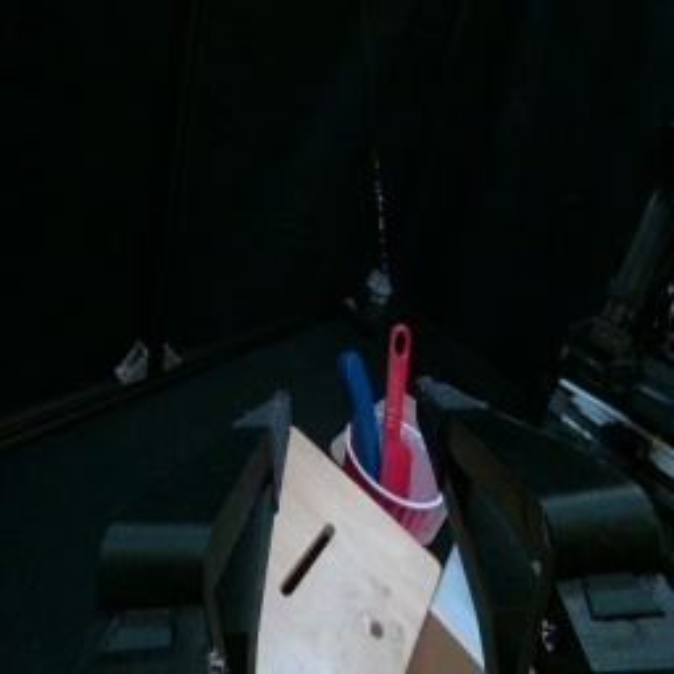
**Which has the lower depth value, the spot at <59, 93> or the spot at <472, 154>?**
The spot at <59, 93>

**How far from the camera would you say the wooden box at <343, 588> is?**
10.2 in

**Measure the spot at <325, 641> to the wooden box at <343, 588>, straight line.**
1.2 in

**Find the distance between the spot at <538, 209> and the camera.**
26.9 in

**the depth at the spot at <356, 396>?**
14.7 in

